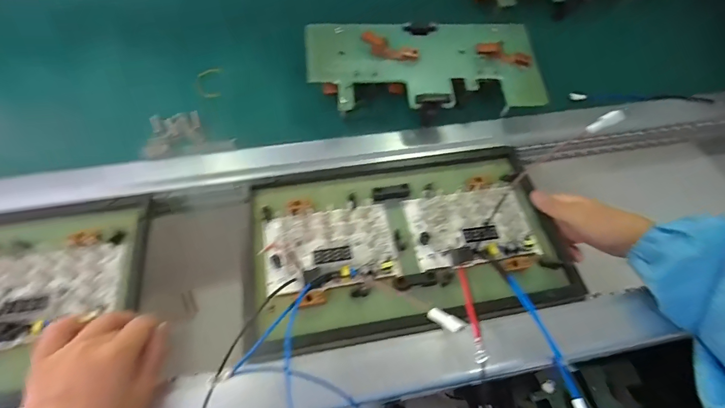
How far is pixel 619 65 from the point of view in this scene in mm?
820

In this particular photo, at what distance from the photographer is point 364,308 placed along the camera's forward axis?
372mm

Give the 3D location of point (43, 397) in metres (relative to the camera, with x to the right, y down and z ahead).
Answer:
(-0.221, 0.134, 0.263)

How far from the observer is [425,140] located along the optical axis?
51.3 cm

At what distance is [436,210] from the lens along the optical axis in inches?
17.07

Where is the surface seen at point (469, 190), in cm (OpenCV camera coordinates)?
(12.5, -1.6, 43.9)

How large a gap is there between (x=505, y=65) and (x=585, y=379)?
80.1 centimetres

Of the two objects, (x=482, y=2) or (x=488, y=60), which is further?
(x=482, y=2)

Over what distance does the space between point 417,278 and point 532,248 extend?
0.139 meters

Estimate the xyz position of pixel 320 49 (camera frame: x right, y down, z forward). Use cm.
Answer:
(-5.3, -19.6, 48.1)

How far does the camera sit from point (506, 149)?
467 mm

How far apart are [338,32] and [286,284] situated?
0.329 m

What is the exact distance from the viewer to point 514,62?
499 mm

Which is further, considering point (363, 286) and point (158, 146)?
point (158, 146)

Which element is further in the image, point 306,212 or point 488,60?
point 488,60

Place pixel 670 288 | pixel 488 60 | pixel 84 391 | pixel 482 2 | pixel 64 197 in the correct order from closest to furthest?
pixel 84 391 < pixel 670 288 < pixel 64 197 < pixel 488 60 < pixel 482 2

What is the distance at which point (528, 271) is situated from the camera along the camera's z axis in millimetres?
403

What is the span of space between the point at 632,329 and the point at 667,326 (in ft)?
0.101

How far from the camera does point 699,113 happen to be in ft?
1.886

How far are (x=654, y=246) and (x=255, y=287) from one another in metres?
0.391

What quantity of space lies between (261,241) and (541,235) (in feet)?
1.024

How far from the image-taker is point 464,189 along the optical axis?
17.35 inches

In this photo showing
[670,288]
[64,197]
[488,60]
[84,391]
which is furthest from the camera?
[488,60]
